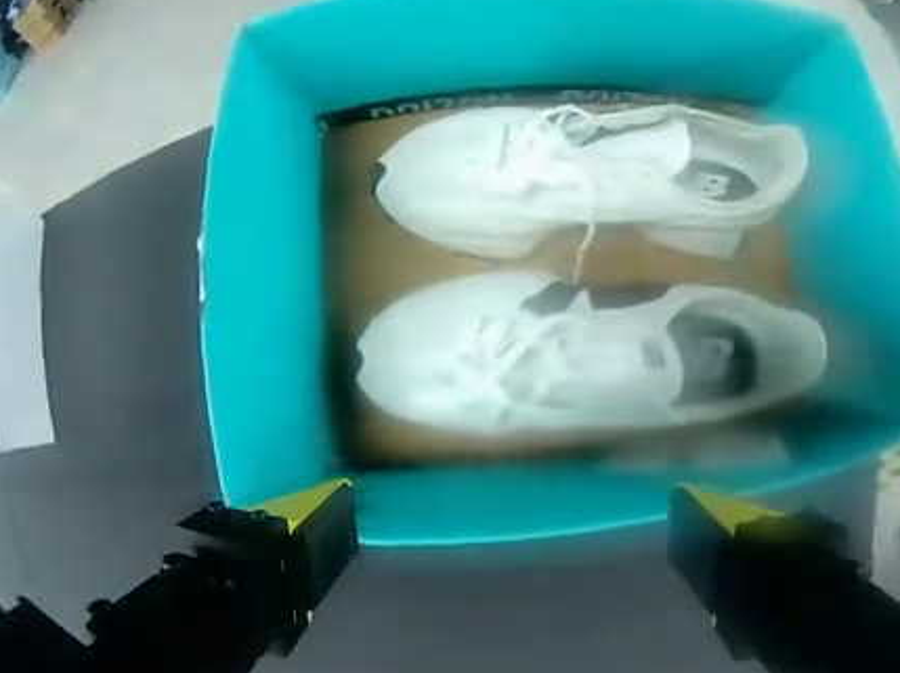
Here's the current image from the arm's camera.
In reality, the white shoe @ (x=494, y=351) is 0.082 meters wide.
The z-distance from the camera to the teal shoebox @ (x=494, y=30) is 0.234 meters.
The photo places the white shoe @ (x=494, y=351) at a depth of 0.237 meters.
